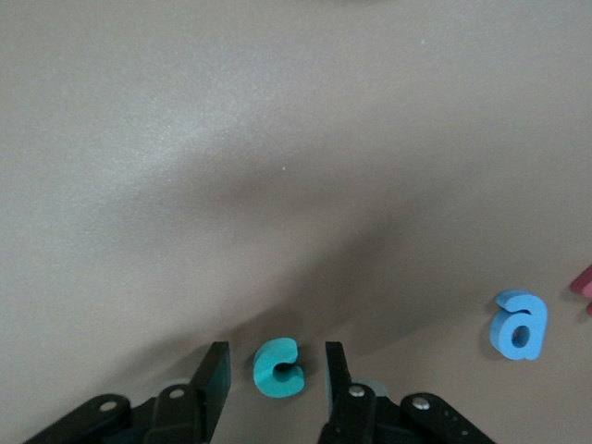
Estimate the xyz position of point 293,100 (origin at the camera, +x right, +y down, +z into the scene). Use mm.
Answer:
(-2, -52, 148)

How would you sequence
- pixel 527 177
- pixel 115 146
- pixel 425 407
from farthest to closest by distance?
pixel 527 177
pixel 115 146
pixel 425 407

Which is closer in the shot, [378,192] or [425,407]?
[425,407]

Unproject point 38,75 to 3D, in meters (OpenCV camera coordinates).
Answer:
(-0.099, -0.057, 0.135)

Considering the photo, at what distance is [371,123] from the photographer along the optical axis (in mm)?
153

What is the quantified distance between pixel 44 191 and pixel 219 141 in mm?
72

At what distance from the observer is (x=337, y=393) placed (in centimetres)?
11.9

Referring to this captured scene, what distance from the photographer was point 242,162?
0.149 m

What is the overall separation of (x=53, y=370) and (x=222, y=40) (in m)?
0.154

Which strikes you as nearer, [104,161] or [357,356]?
[104,161]

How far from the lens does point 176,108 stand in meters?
0.143

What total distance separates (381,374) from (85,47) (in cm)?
18.7

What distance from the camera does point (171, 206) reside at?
14.8 cm

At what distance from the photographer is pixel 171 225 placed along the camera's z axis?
0.488 feet

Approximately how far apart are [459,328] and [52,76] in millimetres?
205

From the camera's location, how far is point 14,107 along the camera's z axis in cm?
13.5

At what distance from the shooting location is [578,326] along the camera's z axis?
0.180m

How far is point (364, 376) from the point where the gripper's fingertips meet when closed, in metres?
0.043

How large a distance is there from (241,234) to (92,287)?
0.065 meters

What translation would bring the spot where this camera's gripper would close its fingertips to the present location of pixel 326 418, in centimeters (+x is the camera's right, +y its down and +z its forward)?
(2.3, 3.0, 0.6)

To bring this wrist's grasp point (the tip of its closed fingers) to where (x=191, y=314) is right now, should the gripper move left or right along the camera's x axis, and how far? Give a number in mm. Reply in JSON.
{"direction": "left", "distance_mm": 36}

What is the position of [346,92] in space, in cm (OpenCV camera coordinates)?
(2.0, -5.6, 15.0)

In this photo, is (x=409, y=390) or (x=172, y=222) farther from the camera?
(x=409, y=390)

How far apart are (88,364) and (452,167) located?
18.1cm

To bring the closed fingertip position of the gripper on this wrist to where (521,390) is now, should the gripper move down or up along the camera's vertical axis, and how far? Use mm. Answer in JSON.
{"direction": "down", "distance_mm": 22}

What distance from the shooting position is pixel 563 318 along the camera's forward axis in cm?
17.9

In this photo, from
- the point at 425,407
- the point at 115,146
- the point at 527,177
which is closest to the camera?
the point at 425,407
